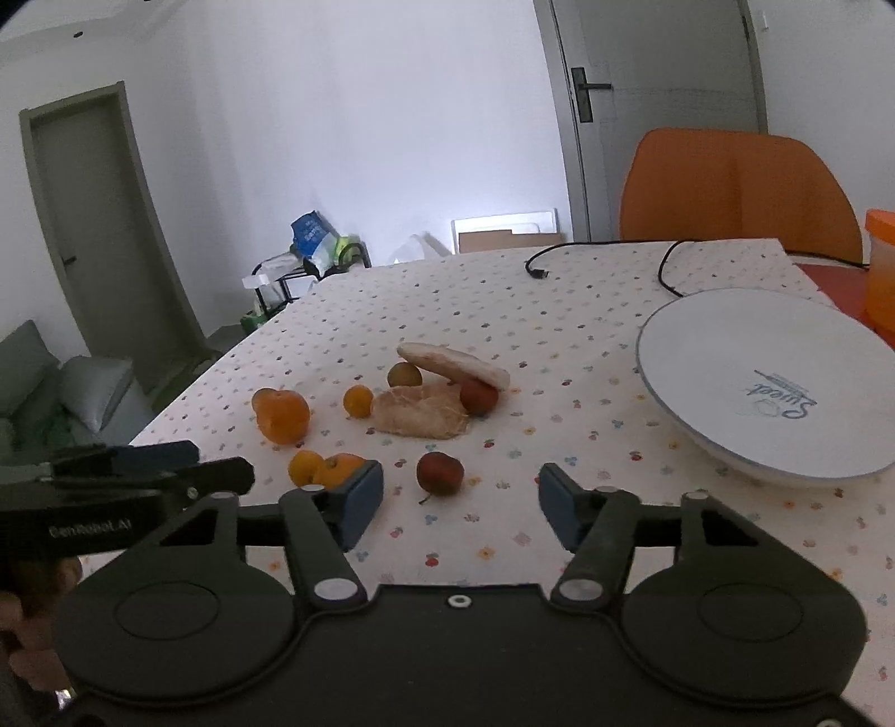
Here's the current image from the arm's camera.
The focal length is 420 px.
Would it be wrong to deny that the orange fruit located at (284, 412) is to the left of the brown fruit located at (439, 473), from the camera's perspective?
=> Yes
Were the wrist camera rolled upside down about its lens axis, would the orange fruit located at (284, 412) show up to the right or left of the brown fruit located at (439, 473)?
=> Right
